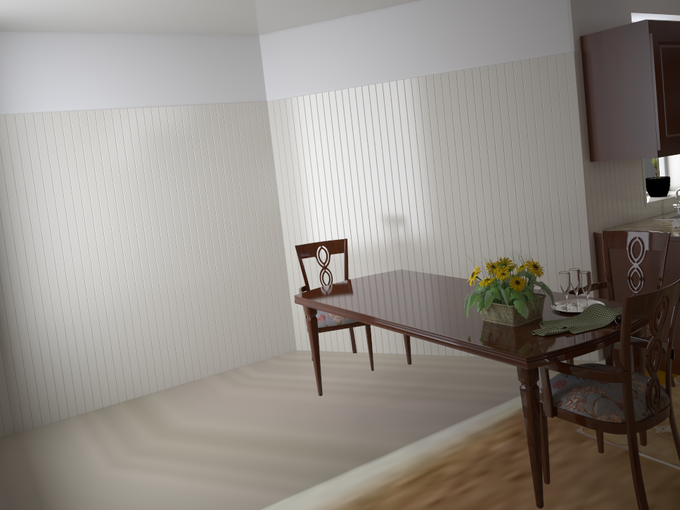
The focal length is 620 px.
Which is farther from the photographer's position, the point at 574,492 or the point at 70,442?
the point at 70,442

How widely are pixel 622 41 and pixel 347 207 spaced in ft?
6.85

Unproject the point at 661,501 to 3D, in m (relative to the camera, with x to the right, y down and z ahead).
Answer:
(1.25, 0.95, 2.51)

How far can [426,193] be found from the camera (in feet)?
14.0

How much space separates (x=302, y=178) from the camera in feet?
15.3

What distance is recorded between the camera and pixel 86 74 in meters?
3.97

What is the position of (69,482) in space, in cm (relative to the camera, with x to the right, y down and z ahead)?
(-136, 114, 322)

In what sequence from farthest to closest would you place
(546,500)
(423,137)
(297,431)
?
(423,137) > (297,431) > (546,500)

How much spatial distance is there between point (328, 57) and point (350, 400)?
7.80 feet

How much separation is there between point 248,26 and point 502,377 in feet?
9.53

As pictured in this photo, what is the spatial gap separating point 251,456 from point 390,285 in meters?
1.13

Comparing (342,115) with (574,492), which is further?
(342,115)

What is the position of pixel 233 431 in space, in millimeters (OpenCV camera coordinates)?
(-599, 990, 3597)

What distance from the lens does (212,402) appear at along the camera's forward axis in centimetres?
408

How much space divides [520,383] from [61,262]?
9.69 ft

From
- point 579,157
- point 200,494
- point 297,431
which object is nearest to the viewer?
point 200,494

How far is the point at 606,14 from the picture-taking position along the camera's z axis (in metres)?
3.88

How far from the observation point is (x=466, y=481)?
2.81 metres

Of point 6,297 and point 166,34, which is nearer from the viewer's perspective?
point 6,297

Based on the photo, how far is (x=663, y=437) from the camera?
2.97 metres

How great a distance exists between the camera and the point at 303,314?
488cm

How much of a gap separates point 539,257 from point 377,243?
1.12m

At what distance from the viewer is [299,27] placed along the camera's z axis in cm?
445
